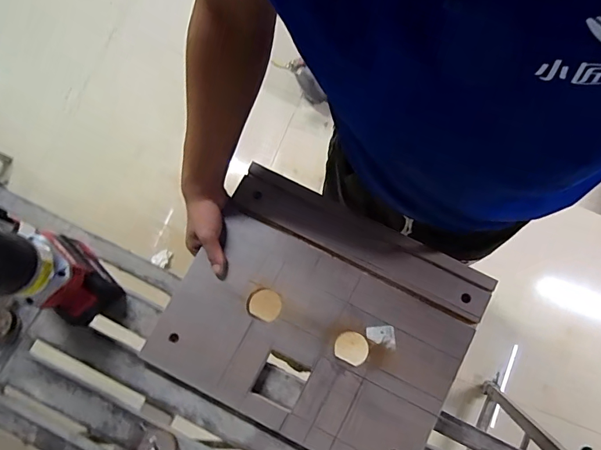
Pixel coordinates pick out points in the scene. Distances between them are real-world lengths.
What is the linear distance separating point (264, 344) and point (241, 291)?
0.084 metres

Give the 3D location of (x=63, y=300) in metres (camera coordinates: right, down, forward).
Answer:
(-0.301, 0.101, 0.587)

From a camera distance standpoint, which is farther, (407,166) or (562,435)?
(562,435)

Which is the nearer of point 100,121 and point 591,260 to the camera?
point 591,260

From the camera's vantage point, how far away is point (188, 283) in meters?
0.632

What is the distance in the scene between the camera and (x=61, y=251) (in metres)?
0.584

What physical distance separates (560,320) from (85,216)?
1.740m

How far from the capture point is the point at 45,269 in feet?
1.801

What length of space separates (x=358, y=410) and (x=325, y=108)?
1.269 meters

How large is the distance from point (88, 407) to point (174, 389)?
118 millimetres

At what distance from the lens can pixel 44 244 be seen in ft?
1.901

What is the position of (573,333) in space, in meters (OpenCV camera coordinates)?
(0.990, 0.391, 1.385)

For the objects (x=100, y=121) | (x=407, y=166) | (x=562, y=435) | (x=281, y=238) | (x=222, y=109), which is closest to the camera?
(x=407, y=166)

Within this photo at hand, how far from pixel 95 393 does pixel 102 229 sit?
3.617ft

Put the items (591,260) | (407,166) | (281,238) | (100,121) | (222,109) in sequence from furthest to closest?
1. (100,121)
2. (591,260)
3. (281,238)
4. (222,109)
5. (407,166)

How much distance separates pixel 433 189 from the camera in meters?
0.408

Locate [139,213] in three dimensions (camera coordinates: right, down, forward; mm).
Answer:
(-592, -34, 1694)

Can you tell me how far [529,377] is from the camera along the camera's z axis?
137.6cm

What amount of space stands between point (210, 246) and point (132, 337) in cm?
17.2

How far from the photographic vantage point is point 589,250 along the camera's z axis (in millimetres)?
1437

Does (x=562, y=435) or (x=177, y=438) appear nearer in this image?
(x=177, y=438)

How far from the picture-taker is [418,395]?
55.0cm

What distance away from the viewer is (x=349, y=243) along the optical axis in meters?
0.619
